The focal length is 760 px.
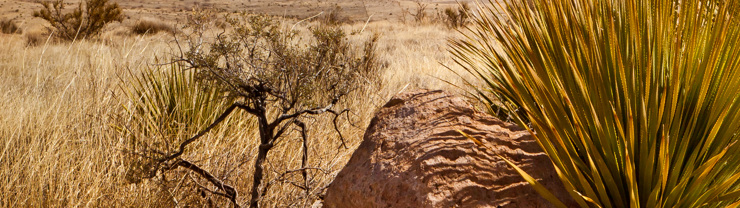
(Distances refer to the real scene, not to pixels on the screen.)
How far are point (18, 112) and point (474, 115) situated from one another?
3.63 meters

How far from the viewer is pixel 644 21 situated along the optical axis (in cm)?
241

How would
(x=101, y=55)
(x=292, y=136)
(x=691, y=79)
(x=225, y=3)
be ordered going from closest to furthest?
(x=691, y=79) < (x=292, y=136) < (x=101, y=55) < (x=225, y=3)

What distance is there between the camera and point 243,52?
391 cm

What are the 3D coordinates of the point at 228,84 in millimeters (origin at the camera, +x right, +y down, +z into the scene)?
(-660, -93, 3811)

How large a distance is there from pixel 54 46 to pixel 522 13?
10.8 metres

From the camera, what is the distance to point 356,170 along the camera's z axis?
2.85 meters

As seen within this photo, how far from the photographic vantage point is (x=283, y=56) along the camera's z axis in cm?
378

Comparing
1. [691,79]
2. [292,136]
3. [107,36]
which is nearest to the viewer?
[691,79]

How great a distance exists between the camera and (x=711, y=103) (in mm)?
2374

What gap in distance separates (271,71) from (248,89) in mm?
142

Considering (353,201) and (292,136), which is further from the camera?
(292,136)

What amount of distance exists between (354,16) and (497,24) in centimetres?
3327

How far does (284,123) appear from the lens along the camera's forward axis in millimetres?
5113

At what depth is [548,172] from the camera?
8.66 ft

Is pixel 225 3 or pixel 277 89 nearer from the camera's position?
pixel 277 89

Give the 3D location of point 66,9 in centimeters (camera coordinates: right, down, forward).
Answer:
(-1242, -395, 3404)

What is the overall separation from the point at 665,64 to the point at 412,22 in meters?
20.0

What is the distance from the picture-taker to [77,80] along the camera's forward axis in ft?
23.0

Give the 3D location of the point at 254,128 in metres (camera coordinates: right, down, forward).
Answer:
(-0.75, 0.17, 5.31)

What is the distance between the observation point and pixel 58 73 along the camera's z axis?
808 cm

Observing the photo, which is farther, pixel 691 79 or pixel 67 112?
pixel 67 112

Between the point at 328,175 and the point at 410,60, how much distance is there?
5.17m
